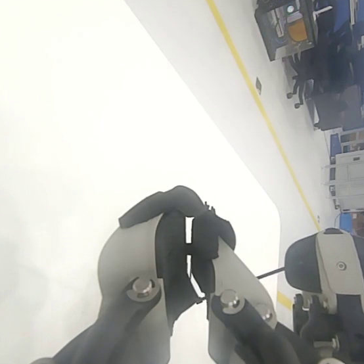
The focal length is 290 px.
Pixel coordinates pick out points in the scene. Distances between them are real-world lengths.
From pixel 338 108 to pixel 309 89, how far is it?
58.2 cm

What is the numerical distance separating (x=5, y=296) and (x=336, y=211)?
640.2 cm

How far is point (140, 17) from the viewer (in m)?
1.450

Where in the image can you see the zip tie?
(270,272)

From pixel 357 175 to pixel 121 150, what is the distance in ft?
19.271

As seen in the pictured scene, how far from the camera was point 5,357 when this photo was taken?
0.184 meters

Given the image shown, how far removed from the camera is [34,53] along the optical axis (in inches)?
9.71

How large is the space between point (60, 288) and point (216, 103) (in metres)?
1.862

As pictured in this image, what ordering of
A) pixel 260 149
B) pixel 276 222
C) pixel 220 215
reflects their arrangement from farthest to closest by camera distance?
1. pixel 260 149
2. pixel 276 222
3. pixel 220 215

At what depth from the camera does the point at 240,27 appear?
2.448 meters

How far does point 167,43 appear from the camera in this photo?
5.238ft

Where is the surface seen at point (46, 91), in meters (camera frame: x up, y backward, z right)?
(0.068, -0.250, -0.106)

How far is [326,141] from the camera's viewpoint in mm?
5379

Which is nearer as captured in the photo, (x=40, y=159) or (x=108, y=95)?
(x=40, y=159)

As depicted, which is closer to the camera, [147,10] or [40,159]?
[40,159]

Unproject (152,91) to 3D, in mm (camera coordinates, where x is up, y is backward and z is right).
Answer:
(102, -367, -33)

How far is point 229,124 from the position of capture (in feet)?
6.864

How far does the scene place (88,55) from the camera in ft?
0.962
